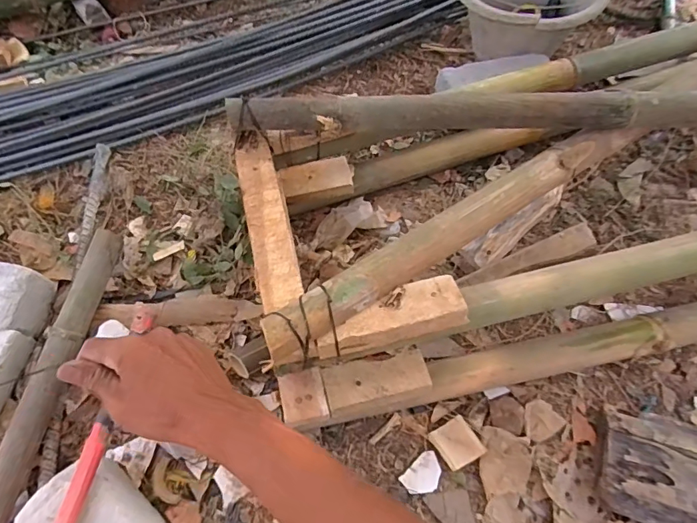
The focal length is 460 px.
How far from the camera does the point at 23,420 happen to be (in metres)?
0.584

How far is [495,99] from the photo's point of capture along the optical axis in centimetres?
64.8

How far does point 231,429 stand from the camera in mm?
342

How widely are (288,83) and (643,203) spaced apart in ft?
2.312

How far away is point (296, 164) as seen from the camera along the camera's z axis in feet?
2.526

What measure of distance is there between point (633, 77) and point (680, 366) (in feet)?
1.863

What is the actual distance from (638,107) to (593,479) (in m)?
0.500

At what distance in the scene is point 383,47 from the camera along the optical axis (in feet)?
3.283

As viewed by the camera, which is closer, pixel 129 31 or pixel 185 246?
pixel 185 246

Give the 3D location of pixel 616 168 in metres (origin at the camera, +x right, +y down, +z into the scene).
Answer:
(0.495, -0.172, 0.887)

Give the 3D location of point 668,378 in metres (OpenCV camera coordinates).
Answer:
(0.454, 0.167, 0.686)

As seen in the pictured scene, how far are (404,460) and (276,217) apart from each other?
37.7 cm

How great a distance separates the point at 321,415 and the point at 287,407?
0.148 feet

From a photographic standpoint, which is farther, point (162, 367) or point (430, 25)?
point (430, 25)

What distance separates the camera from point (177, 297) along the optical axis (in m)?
0.730

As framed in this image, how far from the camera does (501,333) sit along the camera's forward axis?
71.6 cm

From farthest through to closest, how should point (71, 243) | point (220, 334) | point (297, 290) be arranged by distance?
point (71, 243) → point (220, 334) → point (297, 290)

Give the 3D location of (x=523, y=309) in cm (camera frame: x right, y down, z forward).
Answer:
(21.8, 6.0, 59.3)

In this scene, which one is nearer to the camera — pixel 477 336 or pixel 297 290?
pixel 297 290

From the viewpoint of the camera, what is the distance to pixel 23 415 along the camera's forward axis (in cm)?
58.5

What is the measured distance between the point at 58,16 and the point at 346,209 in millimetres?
886

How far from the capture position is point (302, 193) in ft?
2.472

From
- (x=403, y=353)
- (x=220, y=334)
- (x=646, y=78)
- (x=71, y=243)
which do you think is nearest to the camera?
(x=403, y=353)
